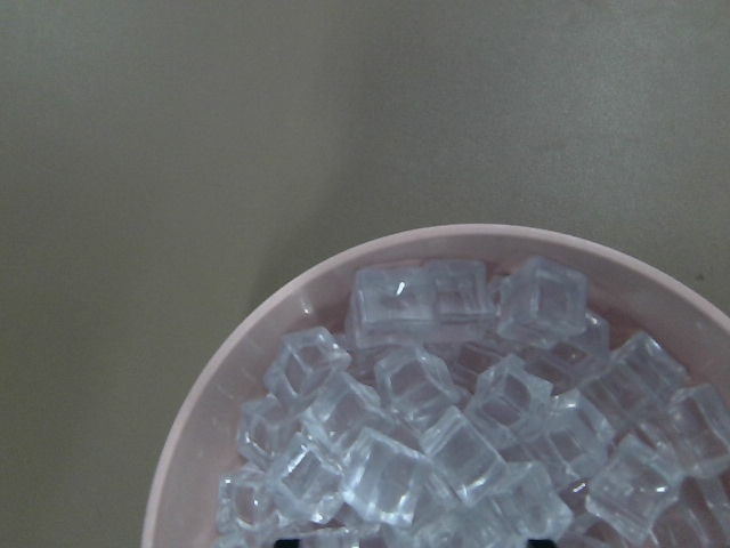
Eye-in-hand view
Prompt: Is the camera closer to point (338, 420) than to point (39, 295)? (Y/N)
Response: Y

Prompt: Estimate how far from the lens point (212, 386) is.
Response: The depth is 6.7 in.

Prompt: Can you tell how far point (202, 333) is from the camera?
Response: Looks like 11.0 in.

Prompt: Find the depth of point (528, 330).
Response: 6.9 in or so.

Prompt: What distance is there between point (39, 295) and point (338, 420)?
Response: 8.3 in or so.

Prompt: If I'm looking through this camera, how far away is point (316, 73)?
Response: It's about 11.5 in away.

